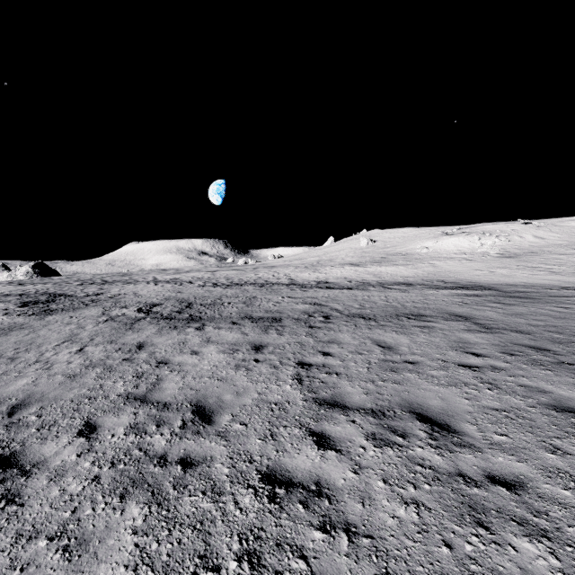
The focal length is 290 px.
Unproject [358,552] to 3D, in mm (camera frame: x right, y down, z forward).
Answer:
(680, 2551, 2771)

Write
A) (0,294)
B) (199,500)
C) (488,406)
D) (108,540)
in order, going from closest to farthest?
(108,540) → (199,500) → (488,406) → (0,294)

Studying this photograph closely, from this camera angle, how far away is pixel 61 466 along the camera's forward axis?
13.6ft

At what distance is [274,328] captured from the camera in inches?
468

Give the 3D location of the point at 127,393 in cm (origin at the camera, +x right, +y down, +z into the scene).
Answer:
(-358, 238, 643)

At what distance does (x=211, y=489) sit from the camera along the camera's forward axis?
362 centimetres

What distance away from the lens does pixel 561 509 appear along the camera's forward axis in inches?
123

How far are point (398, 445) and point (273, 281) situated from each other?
30968mm

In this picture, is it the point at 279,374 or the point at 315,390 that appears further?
the point at 279,374

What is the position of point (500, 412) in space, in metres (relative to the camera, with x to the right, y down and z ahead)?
(3.74, 2.20, 5.04)

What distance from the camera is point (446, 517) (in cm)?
309

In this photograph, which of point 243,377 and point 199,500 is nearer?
point 199,500

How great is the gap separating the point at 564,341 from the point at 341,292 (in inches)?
568

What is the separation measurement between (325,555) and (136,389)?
18.0ft

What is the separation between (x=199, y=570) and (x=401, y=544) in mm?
1950

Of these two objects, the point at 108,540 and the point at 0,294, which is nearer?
the point at 108,540

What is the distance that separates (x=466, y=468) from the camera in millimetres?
3779

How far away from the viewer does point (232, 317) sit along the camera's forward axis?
47.5 feet

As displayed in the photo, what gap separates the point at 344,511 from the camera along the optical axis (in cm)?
322

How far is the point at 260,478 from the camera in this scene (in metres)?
3.76

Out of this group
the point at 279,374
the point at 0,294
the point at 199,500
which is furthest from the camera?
the point at 0,294

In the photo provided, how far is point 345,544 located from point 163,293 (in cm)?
2759

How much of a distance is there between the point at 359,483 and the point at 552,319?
491 inches
